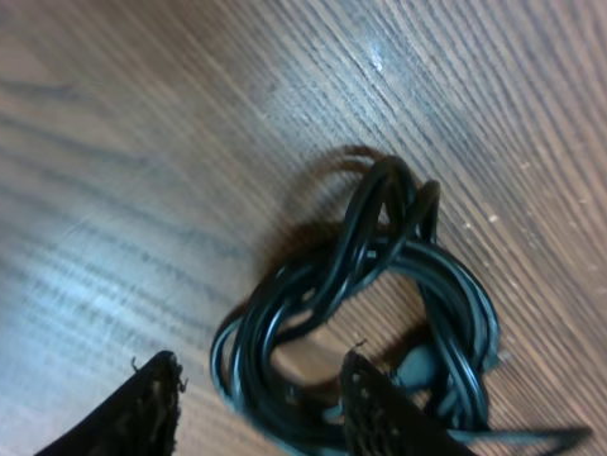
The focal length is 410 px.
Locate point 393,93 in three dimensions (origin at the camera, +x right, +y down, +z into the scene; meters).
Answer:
(0.031, -0.047, 0.147)

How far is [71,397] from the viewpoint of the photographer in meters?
0.168

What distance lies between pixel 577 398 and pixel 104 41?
0.834ft

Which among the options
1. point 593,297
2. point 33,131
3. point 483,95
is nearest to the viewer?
point 33,131

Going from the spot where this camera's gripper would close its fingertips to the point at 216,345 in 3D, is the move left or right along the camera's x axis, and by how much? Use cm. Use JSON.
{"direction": "left", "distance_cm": 2.6}

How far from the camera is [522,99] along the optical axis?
0.507 feet

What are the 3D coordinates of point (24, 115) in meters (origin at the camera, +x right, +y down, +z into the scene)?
(-0.094, -0.038, 0.130)

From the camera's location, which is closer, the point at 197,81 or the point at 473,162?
the point at 197,81

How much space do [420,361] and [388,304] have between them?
2.8cm

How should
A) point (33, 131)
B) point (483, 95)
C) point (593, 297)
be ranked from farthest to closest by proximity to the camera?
point (593, 297) > point (483, 95) > point (33, 131)

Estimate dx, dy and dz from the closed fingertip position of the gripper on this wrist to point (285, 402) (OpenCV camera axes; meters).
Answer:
(0.002, 0.035, 0.069)

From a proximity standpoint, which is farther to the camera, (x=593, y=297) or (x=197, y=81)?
(x=593, y=297)

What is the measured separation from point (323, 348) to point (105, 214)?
0.104 m

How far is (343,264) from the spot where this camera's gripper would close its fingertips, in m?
0.057

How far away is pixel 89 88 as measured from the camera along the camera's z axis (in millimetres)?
130

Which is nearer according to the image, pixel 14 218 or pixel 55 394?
pixel 14 218

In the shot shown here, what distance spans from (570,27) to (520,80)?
0.023 m

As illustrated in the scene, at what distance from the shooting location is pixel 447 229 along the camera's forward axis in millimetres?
167

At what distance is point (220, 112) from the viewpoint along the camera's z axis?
0.458 ft

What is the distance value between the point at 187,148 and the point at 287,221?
0.045 metres

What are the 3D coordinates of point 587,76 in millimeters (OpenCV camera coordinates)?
(101, -54, 156)

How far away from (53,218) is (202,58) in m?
0.079

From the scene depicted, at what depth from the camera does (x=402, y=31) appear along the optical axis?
5.53 inches

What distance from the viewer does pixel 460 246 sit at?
171 millimetres

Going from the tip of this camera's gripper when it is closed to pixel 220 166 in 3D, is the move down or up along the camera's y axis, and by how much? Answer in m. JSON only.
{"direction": "up", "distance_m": 0.056}

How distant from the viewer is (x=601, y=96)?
6.26 inches

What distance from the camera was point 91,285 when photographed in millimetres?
153
